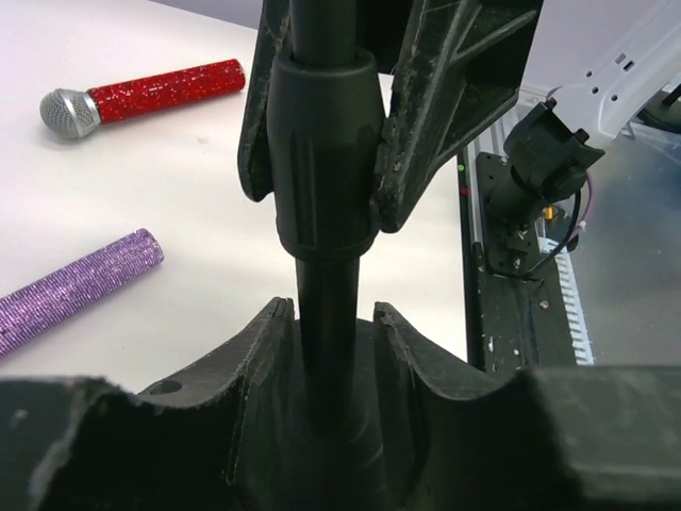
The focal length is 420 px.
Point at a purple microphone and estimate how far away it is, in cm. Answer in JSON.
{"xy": [29, 311], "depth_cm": 32.0}
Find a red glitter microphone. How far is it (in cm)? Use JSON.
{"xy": [71, 112], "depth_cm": 42.5}
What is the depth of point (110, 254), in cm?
36.0
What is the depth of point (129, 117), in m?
0.477
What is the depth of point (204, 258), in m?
0.415
